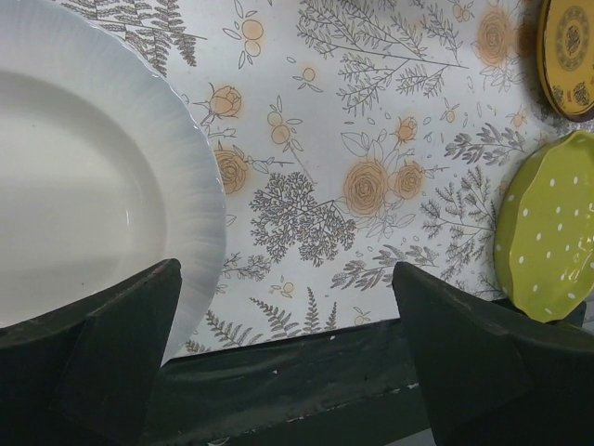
how far forward along the approach axis is the woven yellow plate @ column 566, row 25 relative to the finger tips
Answer:
27.0 centimeters
How far should I advance the hand so its fingertips are level with the green white-dotted plate @ column 545, row 225?
Answer:
15.4 centimeters
I need to line up with the green white-dotted plate @ column 545, row 225. How far sideways?
Answer:
right: 25.9 centimeters
In the left-right direction, how far is the woven yellow plate @ column 566, row 25 from the fingers?
Answer:
right: 25.2 centimeters
